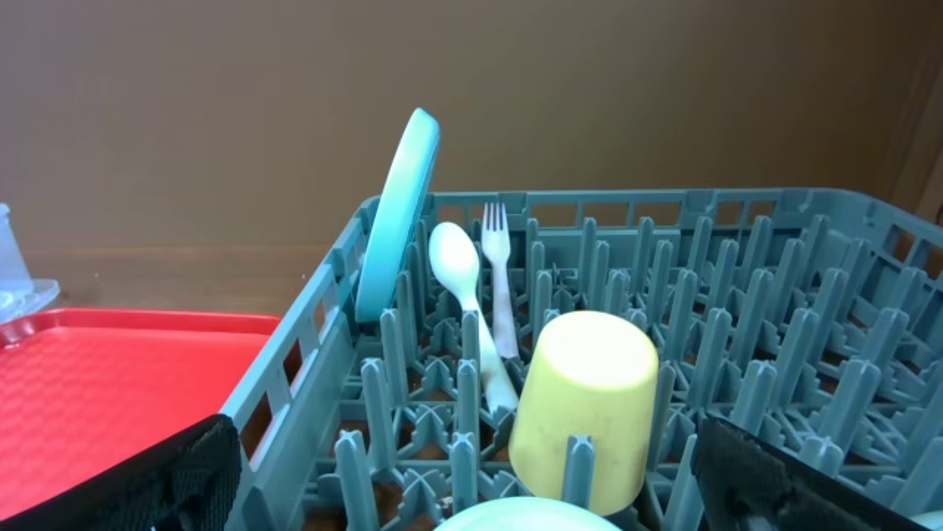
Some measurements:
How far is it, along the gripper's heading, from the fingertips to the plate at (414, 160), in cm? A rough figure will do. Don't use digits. Twenty-five centimetres
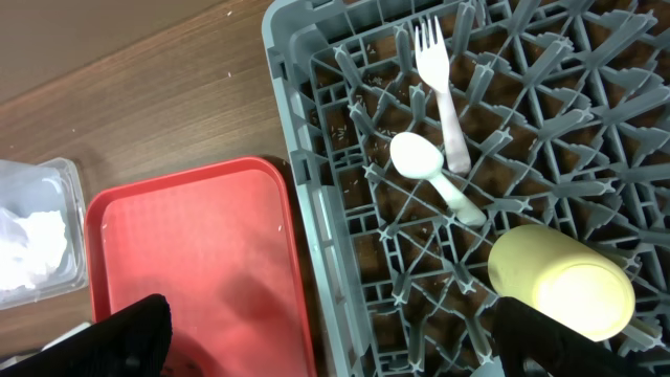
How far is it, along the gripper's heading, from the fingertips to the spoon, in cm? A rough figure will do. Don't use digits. Sixteen centimetres
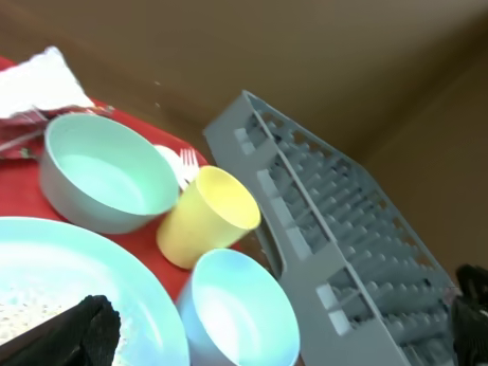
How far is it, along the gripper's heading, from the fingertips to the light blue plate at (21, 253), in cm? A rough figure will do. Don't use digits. Twelve centimetres
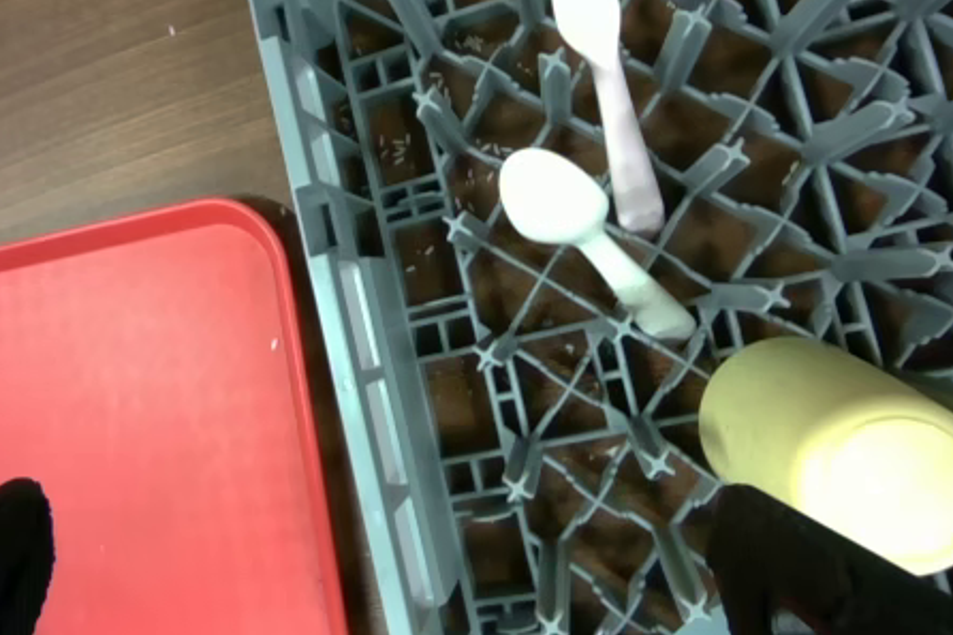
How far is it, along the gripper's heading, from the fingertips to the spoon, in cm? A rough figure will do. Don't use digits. Sixteen centimetres
